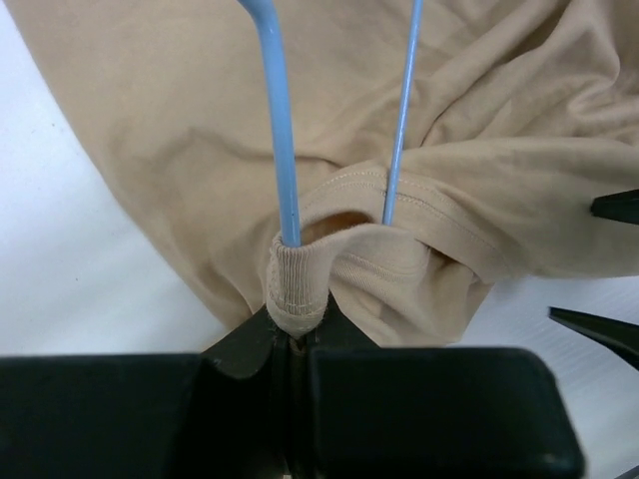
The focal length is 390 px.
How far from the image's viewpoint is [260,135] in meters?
0.230

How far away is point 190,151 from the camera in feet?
0.755

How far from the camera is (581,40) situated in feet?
0.652

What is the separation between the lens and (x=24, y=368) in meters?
0.034

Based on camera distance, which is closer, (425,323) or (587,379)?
(425,323)

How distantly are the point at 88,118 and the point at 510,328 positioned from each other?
11.50 inches

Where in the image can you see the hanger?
(281, 130)

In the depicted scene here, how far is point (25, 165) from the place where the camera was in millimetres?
228

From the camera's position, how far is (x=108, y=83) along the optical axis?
0.729 ft

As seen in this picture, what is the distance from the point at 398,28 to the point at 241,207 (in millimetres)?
139

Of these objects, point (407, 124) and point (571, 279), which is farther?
point (571, 279)

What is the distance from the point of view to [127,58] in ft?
0.723

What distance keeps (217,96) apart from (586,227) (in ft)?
0.724

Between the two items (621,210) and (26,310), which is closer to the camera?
(621,210)

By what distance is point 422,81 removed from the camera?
21.3cm

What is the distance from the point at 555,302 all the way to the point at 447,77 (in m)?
0.162

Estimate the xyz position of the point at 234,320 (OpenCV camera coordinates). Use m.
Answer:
(-0.056, 0.051, 0.246)

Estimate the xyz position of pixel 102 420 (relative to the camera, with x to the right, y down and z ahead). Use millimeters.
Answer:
(-18, 14, 31)
